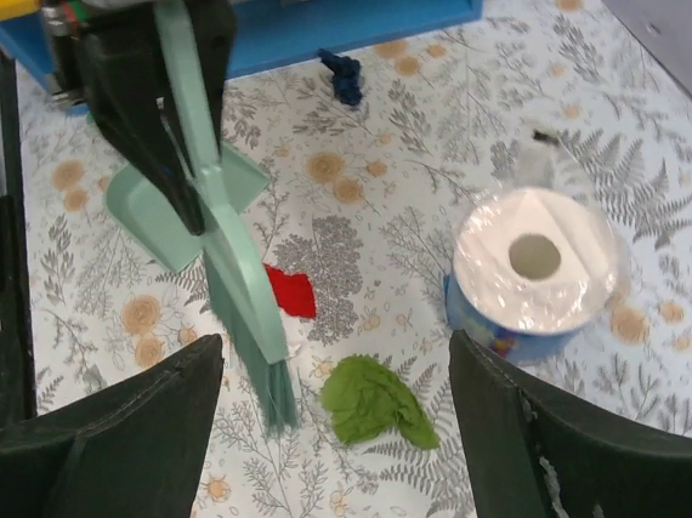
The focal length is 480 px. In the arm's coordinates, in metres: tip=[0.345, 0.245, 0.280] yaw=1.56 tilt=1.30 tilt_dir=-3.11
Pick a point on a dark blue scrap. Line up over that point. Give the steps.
Dark blue scrap: at (346, 69)
Spot straight below the gripper: (387, 442)
Offset right in the image ≈ -0.028 m
Offset up in the image ≈ 0.382 m
Image right, in the arm's axes = (cos(yaw), sin(yaw)) = (cos(1.56), sin(1.56)) = (0.011, 1.000)
Image up, in the arm's axes = (-sin(yaw), cos(yaw)) = (-1.000, 0.011)
Move = offset right × image right + offset up × image up = -0.028 × (0.011, 1.000) + 0.382 × (-1.000, 0.011) = (-0.382, -0.024) m
New position = tip + move = (0.345, 0.245) + (-0.382, -0.024) = (-0.037, 0.221) m
Length of the move = √((-0.382)² + (-0.024)²) = 0.383 m
Lined up before the move (within 0.02 m)? 0.383 ≥ 0.02, so no
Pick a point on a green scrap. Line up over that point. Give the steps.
Green scrap: at (368, 400)
Spot straight below the gripper: (387, 442)
Offset right in the image ≈ -0.013 m
Offset up in the image ≈ 0.031 m
Image right, in the arm's axes = (cos(yaw), sin(yaw)) = (cos(1.56), sin(1.56)) = (0.011, 1.000)
Image up, in the arm's axes = (-sin(yaw), cos(yaw)) = (-1.000, 0.011)
Move = offset right × image right + offset up × image up = -0.013 × (0.011, 1.000) + 0.031 × (-1.000, 0.011) = (-0.031, -0.013) m
New position = tip + move = (0.345, 0.245) + (-0.031, -0.013) = (0.314, 0.232) m
Length of the move = √((-0.031)² + (-0.013)²) = 0.034 m
Lined up before the move (within 0.02 m)? 0.034 ≥ 0.02, so no
